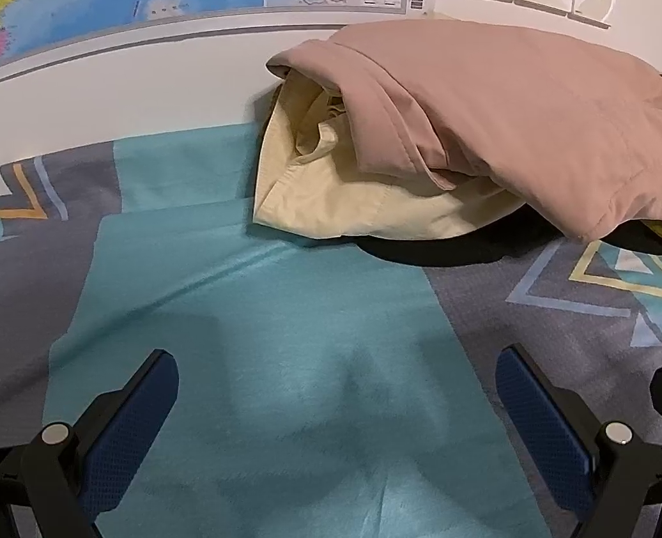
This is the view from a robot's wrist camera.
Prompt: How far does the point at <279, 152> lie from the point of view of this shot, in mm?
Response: I'd estimate 290 mm.

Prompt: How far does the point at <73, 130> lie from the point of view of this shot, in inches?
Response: Estimated at 12.6 in.

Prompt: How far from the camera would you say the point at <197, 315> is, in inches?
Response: Close to 9.3 in.

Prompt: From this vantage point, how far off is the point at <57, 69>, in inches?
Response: I'd say 10.7 in.

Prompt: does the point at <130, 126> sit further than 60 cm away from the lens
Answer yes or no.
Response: No

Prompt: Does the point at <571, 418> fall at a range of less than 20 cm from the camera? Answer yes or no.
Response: Yes

